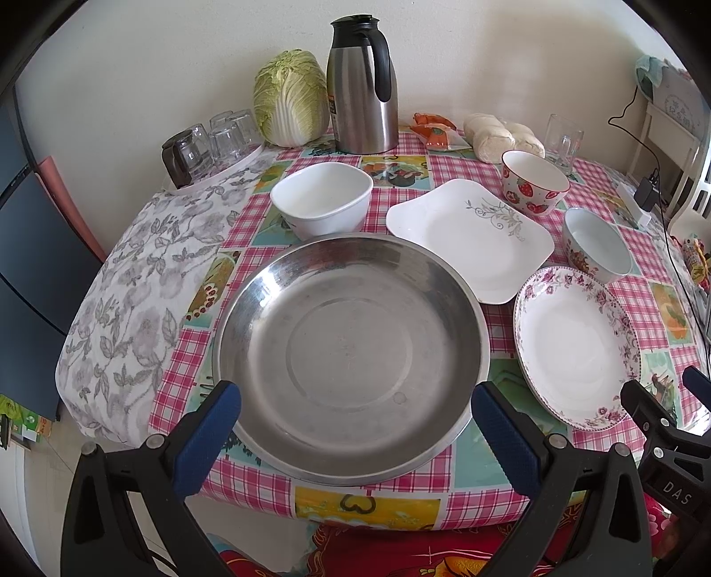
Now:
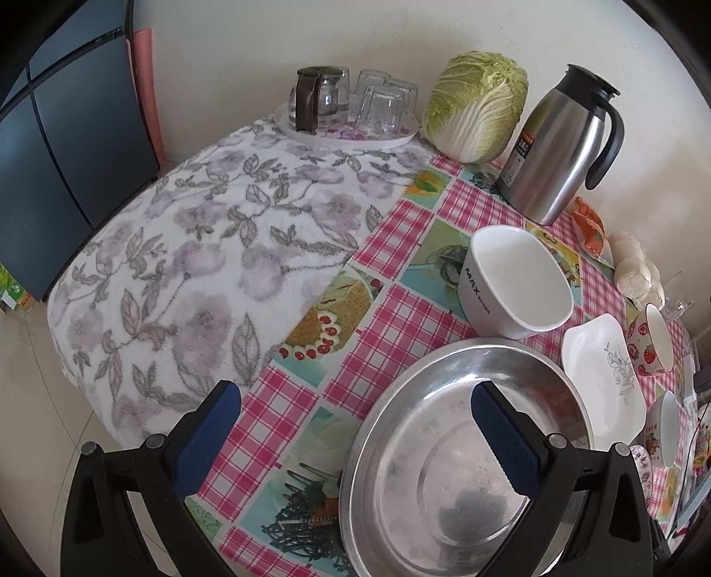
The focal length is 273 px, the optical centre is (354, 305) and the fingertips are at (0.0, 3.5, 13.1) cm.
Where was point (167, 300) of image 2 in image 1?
[124, 327]
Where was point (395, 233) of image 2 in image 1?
[247, 219]
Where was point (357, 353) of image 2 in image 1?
[229, 297]
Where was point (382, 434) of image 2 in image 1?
[241, 341]
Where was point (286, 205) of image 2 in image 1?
[179, 239]
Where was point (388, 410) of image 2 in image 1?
[233, 324]
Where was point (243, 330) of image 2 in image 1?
[166, 318]
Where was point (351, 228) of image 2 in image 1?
[219, 231]
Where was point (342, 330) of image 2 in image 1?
[218, 289]
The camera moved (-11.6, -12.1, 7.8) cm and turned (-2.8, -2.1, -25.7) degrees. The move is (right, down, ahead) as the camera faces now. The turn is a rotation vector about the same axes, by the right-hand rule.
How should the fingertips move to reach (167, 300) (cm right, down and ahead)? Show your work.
In image 1: (124, 327)
Lens distortion: too large to triangulate
Depth by eye ≈ 21.9 cm
Right of the camera ≈ -18.1 cm
Down from the camera ≈ -0.4 cm
From the fingertips = (right, down, depth) − fingertips = (-18.1, -0.4, 21.9) − (0.0, 3.5, 13.1) = (-18.1, -3.9, 8.8) cm
Between the fingers? no
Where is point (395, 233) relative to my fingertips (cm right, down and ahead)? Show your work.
In image 1: (247, 219)
Lens distortion: too large to triangulate
Depth by eye ≈ 29.1 cm
Right of the camera ≈ 4.5 cm
Down from the camera ≈ -7.9 cm
From the fingertips = (right, down, depth) − fingertips = (4.5, -7.9, 29.1) − (0.0, 3.5, 13.1) = (4.5, -11.4, 16.0) cm
Between the fingers? no
